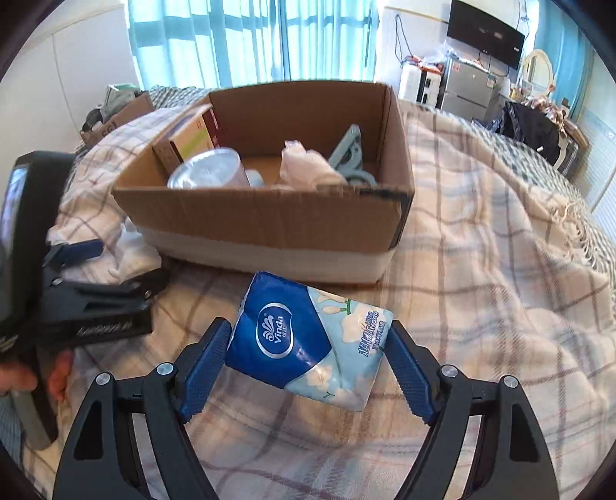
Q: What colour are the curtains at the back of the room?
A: Light blue
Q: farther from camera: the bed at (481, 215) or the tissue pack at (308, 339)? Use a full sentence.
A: Measured from the camera, the farther of the bed at (481, 215) and the tissue pack at (308, 339) is the bed.
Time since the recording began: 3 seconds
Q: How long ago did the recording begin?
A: 3 seconds
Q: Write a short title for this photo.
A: Gripper at work over a plaid blanket
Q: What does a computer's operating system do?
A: It manages the computer's hardware and lets other programs run on it.
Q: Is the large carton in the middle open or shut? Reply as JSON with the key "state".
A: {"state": "open"}
